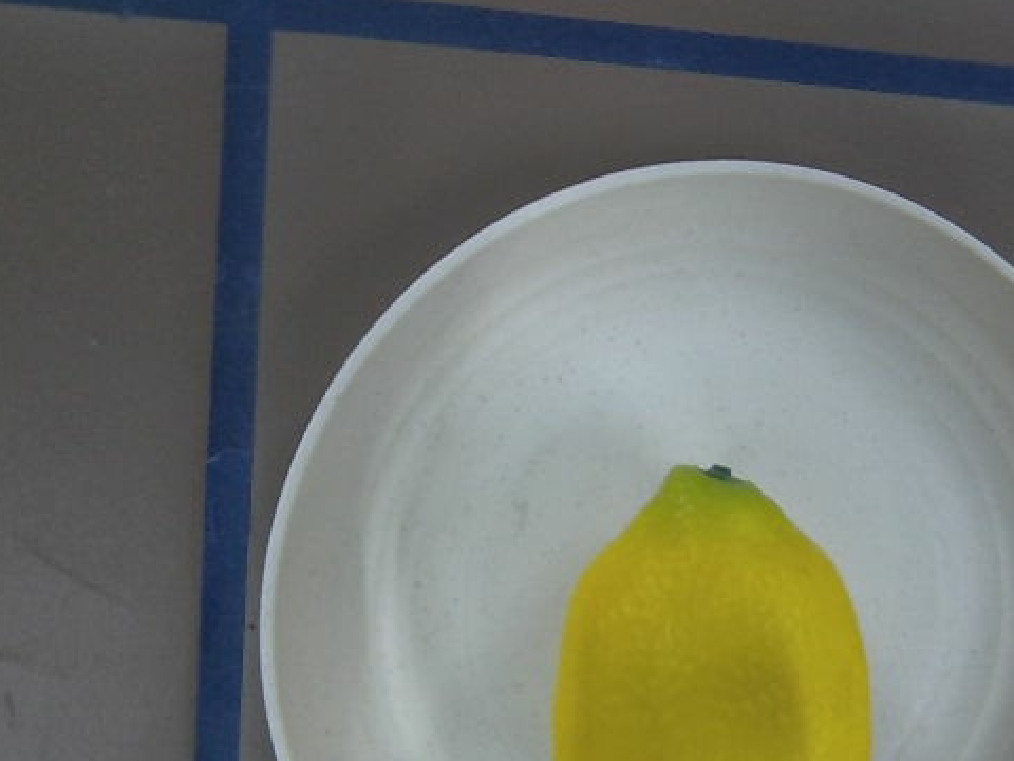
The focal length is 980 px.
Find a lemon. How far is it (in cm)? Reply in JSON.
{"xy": [715, 717], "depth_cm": 17.0}
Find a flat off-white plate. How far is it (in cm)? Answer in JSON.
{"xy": [482, 379], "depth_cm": 21.9}
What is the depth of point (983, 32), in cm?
23.8
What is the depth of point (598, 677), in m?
0.179
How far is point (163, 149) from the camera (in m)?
0.218
